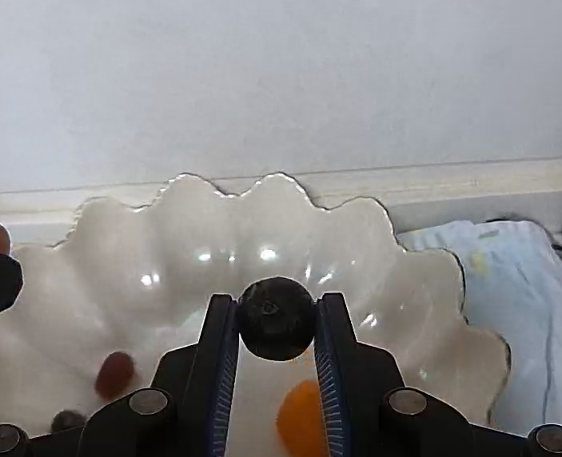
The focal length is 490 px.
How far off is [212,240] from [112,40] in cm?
14.3

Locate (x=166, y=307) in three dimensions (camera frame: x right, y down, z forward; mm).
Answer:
(-74, 52, 315)

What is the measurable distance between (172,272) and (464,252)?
0.630 ft

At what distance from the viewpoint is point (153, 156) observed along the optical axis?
32.8 cm

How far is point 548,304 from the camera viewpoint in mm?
276

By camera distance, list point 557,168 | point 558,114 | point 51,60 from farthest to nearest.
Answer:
point 557,168 > point 558,114 > point 51,60

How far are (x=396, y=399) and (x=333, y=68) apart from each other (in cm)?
24.6

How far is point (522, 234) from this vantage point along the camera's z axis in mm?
304

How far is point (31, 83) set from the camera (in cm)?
28.7

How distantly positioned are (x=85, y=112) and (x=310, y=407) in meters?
0.231

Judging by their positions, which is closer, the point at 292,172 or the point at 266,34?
the point at 266,34

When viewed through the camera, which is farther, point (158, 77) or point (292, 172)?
point (292, 172)

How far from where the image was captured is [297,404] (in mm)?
229

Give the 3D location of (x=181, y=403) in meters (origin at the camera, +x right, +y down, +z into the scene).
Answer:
(-0.017, 0.031, 0.081)

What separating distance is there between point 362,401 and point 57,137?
30.4 cm

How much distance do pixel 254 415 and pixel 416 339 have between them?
9.7cm

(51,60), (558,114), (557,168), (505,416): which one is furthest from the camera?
(557,168)

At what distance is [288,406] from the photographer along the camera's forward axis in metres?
0.233

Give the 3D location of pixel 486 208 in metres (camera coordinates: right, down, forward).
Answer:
(0.151, -0.012, 0.342)

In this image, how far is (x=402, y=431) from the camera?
0.072 metres

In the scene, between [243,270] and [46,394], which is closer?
[46,394]

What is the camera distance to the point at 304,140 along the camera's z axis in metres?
0.324

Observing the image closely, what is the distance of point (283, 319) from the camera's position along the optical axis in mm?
119
